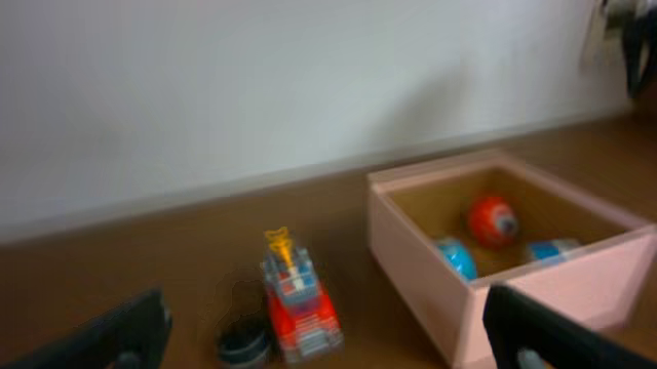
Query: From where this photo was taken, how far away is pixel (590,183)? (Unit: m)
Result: 0.538
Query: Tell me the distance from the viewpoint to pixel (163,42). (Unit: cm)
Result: 49.7
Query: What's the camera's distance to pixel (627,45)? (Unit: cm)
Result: 40.8
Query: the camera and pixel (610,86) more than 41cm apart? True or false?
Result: true
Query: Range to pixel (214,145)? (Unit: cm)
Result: 59.0
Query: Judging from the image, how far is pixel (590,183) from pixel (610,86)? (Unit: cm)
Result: 46.1
